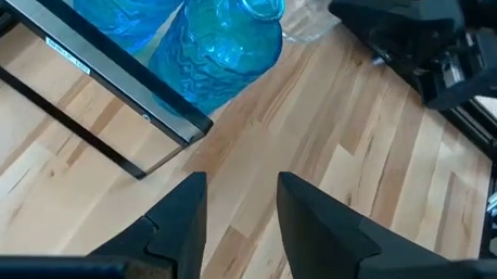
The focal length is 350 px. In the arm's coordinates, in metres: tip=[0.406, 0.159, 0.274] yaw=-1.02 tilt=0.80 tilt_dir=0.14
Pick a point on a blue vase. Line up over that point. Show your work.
Blue vase: at (220, 43)
Where the gripper would land: (117, 239)
Offset right in the picture ≈ 0.012 m
Offset up in the picture ≈ 0.086 m
Picture right, in the arm's axes = (cos(yaw), sin(yaw)) = (cos(-1.02), sin(-1.02)) = (0.523, -0.852)
Picture up, in the arm's axes = (-sin(yaw), cos(yaw)) = (0.852, 0.523)
Move = offset right × picture right + offset up × picture up = 0.012 × (0.523, -0.852) + 0.086 × (0.852, 0.523) = (0.080, 0.035) m
Goal = tip + move = (0.406, 0.159) + (0.080, 0.035) = (0.486, 0.194) m
Length of the move = √(0.080² + 0.035²) = 0.087 m
Lined up to begin with (within 0.02 m)? 0.087 ≥ 0.02, so no
